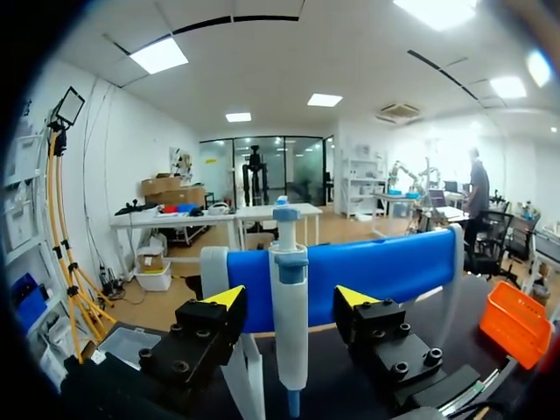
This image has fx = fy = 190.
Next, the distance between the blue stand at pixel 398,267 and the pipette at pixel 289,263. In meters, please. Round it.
0.1

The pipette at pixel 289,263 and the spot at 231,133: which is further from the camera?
spot at 231,133

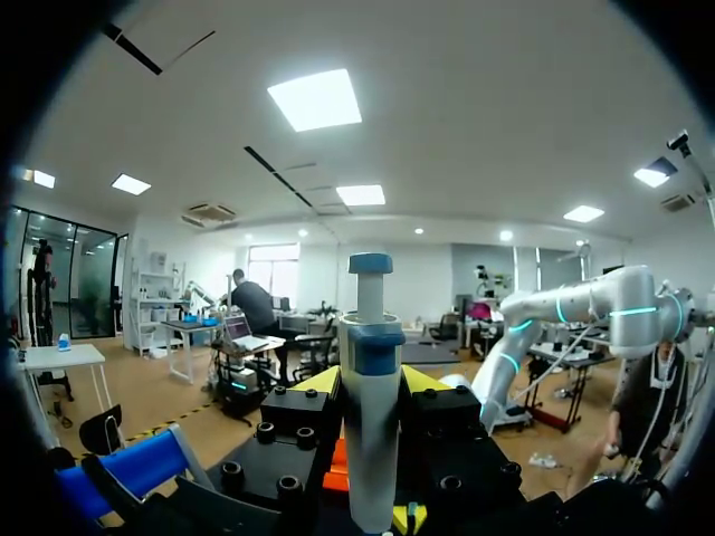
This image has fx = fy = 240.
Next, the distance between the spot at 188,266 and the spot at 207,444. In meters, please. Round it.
4.2

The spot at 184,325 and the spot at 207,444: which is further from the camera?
spot at 184,325

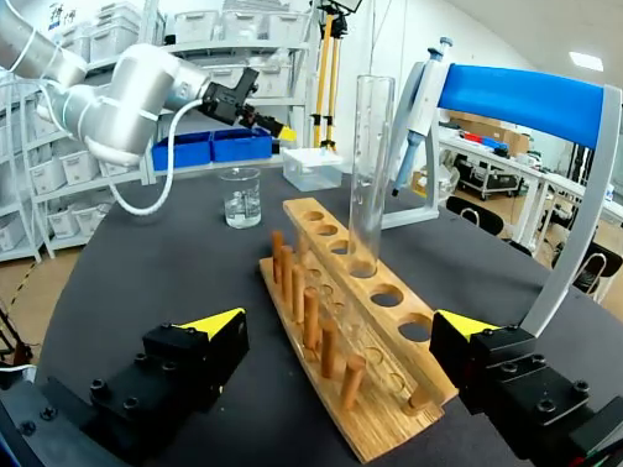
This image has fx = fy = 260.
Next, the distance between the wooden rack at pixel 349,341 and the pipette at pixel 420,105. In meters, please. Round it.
0.3

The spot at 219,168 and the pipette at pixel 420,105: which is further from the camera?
spot at 219,168

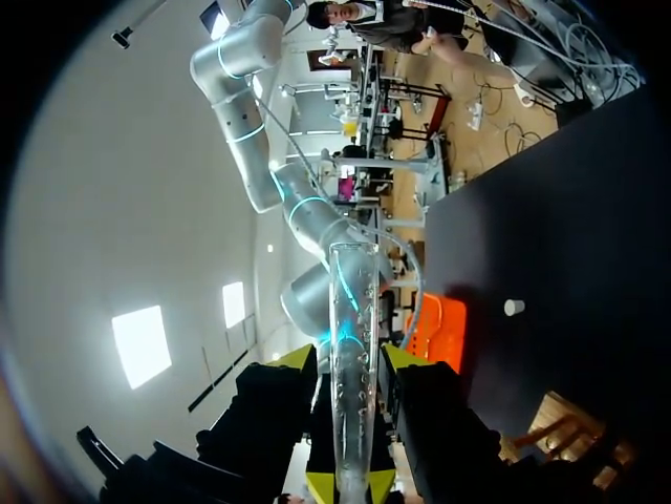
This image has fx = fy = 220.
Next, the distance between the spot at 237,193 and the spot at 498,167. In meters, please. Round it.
3.5

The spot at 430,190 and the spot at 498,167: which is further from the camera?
spot at 430,190

